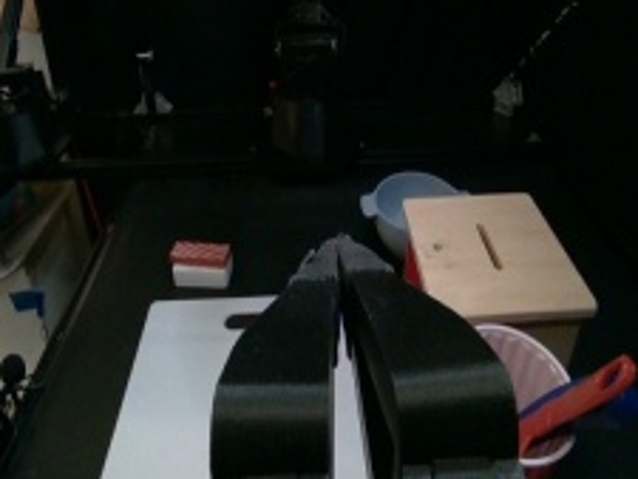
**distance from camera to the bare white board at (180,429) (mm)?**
about 442mm

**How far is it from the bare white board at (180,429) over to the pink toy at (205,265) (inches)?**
about 6.9in

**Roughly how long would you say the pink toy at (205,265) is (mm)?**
about 78mm

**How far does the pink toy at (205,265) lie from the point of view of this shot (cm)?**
about 57.7cm

